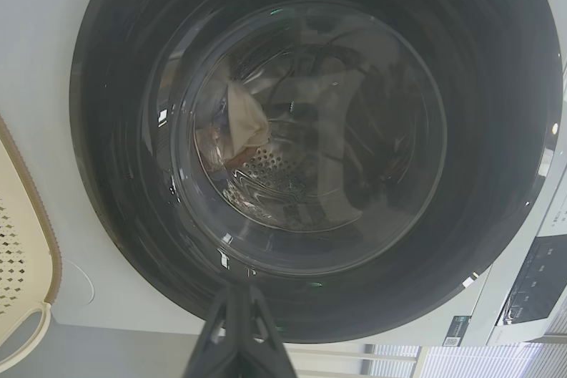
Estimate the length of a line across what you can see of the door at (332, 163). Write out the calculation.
Real size ≈ 44.3 cm
Opposite edges: (78, 163), (539, 163)
Size in pixels = 539 - 78 = 461 px
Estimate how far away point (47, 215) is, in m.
0.468
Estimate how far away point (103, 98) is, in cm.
33.2
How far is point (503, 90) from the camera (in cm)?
28.8
